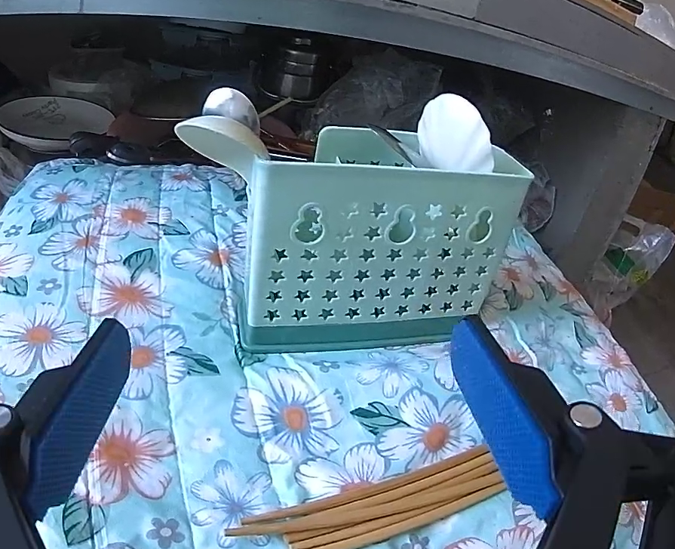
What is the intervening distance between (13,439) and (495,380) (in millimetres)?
96

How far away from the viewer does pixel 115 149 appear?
0.45 m

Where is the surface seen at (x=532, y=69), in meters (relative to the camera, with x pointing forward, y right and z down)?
(0.494, 0.246, -0.240)

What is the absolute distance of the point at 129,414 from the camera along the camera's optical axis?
0.787 feet

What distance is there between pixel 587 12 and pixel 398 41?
236 millimetres

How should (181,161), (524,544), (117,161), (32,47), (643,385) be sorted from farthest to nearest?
(32,47) > (181,161) > (117,161) > (643,385) > (524,544)

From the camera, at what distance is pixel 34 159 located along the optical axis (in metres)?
0.53

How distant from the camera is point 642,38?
0.46 m

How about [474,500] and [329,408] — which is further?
[329,408]

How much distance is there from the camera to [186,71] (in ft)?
2.32

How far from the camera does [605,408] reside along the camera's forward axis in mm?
333

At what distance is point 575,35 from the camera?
0.43 m

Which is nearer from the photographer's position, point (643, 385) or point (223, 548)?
point (223, 548)

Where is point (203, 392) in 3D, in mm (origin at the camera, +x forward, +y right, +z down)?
(270, -80, 74)

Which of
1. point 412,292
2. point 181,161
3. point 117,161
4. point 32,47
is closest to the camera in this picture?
point 412,292

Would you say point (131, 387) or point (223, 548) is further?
point (131, 387)

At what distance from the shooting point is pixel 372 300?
0.32 meters

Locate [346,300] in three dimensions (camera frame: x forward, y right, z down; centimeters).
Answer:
(30.9, 0.6, 1.8)

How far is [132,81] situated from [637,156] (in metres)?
0.89

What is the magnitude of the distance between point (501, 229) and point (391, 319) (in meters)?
0.10

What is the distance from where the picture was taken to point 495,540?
0.23 meters

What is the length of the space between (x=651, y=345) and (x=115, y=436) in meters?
1.54

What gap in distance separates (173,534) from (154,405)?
8.3cm
